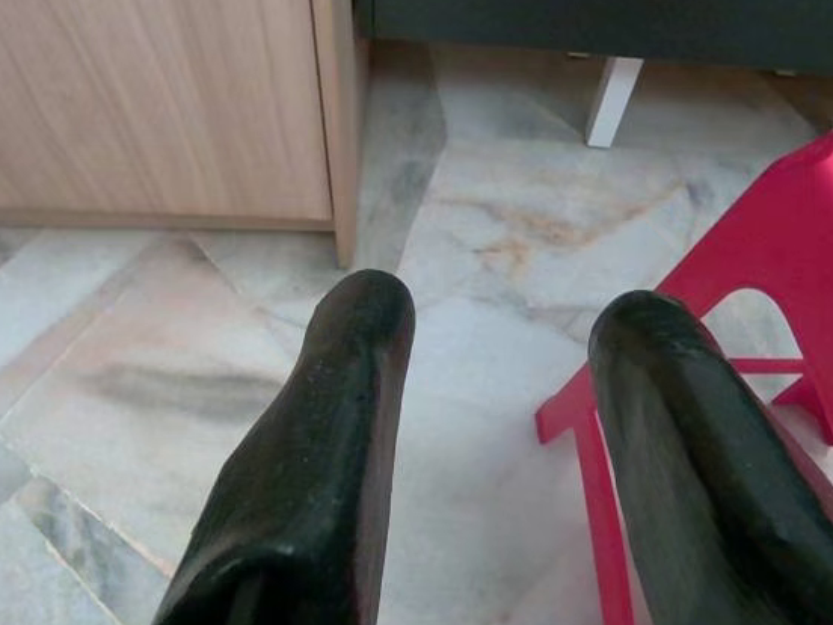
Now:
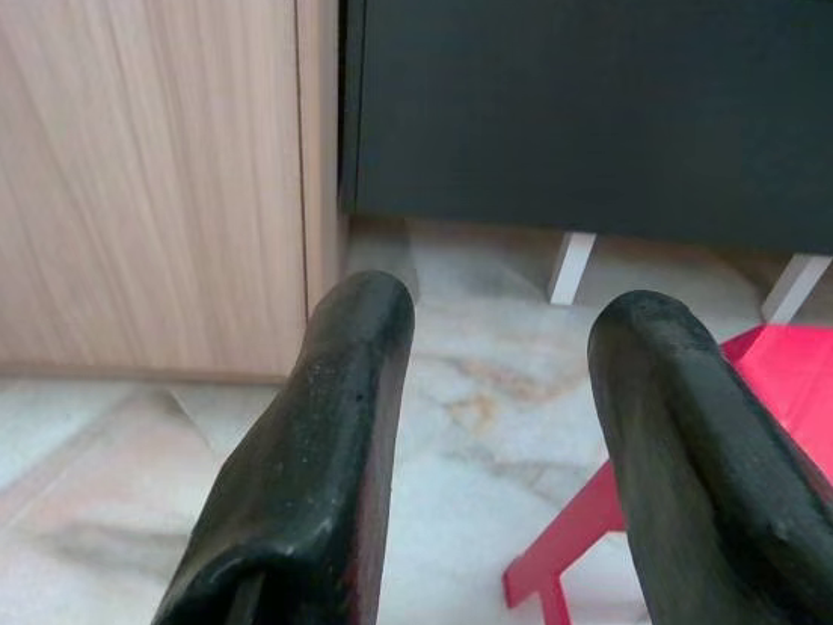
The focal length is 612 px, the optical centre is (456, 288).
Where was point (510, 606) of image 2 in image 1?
[543, 441]
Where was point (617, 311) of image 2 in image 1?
on the gripper
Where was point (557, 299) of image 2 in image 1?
[595, 141]
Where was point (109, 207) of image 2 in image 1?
[96, 24]
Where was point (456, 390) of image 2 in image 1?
[487, 234]
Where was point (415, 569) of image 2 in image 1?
[448, 408]
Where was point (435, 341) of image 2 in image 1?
[463, 185]
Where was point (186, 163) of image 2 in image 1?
out of view
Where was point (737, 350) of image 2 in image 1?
[818, 153]
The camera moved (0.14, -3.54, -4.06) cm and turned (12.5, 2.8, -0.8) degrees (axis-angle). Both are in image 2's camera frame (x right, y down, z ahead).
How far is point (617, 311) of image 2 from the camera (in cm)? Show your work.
Match in image 1: it moves with the camera, so can't triangulate
Depth by eye ≈ 10.0 cm
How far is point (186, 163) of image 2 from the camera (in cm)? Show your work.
Match in image 1: out of view, so can't triangulate
Depth by eye ≈ 54.0 cm
